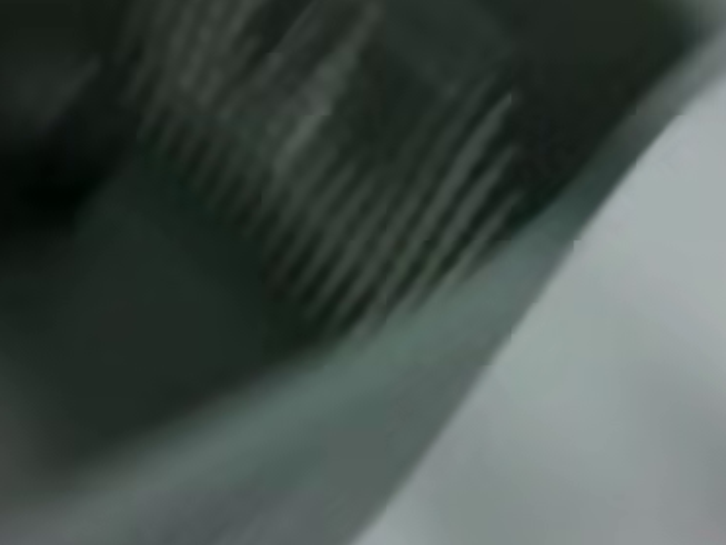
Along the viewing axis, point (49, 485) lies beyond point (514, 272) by 10.1 cm.
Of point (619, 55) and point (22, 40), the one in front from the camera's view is point (619, 55).
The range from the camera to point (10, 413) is 39.6 cm.
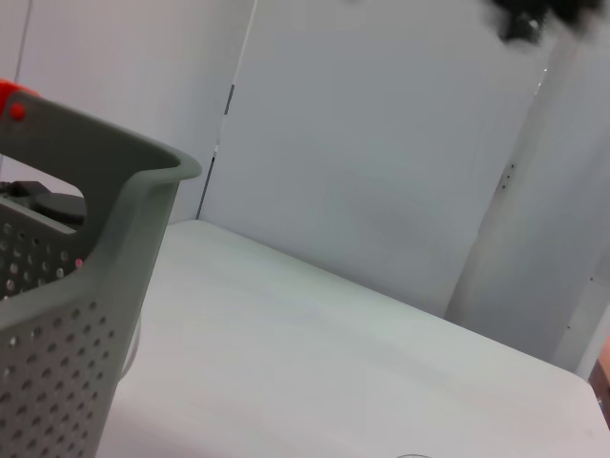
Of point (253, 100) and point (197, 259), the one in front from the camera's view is point (197, 259).
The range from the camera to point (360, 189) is 80.1 cm.
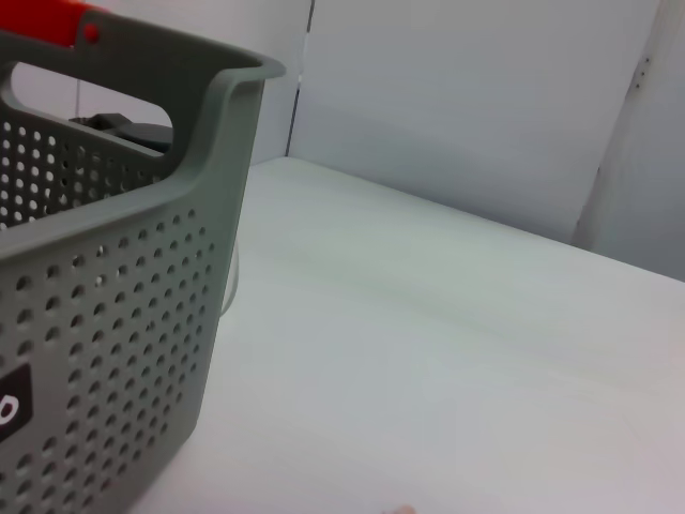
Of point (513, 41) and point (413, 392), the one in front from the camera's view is point (413, 392).
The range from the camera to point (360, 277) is 56.1 cm.
